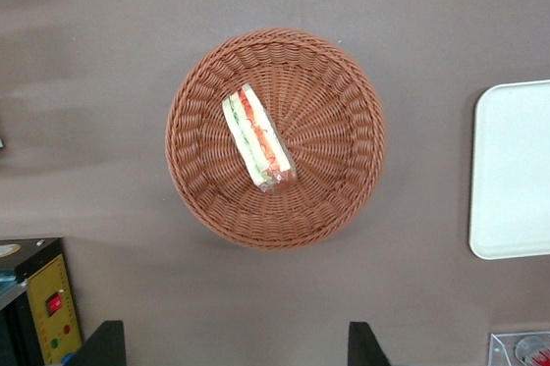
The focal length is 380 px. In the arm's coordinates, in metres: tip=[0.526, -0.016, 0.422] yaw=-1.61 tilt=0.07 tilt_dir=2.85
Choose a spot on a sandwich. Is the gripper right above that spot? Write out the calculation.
Sandwich: at (258, 138)
Spot straight below the gripper: (263, 173)
Offset right in the image ≈ -0.001 m
Offset up in the image ≈ 0.058 m
Image right, in the arm's axes = (cos(yaw), sin(yaw)) = (cos(-1.61), sin(-1.61)) = (-0.039, -0.999)
Image up, in the arm's axes = (-sin(yaw), cos(yaw)) = (0.999, -0.039)
Move = offset right × image right + offset up × image up = -0.001 × (-0.039, -0.999) + 0.058 × (0.999, -0.039) = (0.058, -0.001) m
Target = tip + move = (0.526, -0.016) + (0.058, -0.001) = (0.584, -0.017) m
Length of the move = √(0.058² + (-0.001)²) = 0.058 m
Lined up (within 0.02 m)? 0.058 ≥ 0.02, so no
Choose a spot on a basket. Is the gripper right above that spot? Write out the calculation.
Basket: at (344, 176)
Spot straight below the gripper: (263, 173)
Offset right in the image ≈ 0.118 m
Offset up in the image ≈ -0.001 m
Image right, in the arm's axes = (cos(yaw), sin(yaw)) = (cos(-1.61), sin(-1.61)) = (-0.039, -0.999)
Image up, in the arm's axes = (-sin(yaw), cos(yaw)) = (0.999, -0.039)
Move = offset right × image right + offset up × image up = 0.118 × (-0.039, -0.999) + (-0.001) × (0.999, -0.039) = (-0.006, -0.118) m
Target = tip + move = (0.526, -0.016) + (-0.006, -0.118) = (0.520, -0.134) m
Length of the move = √((-0.006)² + (-0.118)²) = 0.118 m
Lined up (within 0.02 m)? 0.118 ≥ 0.02, so no
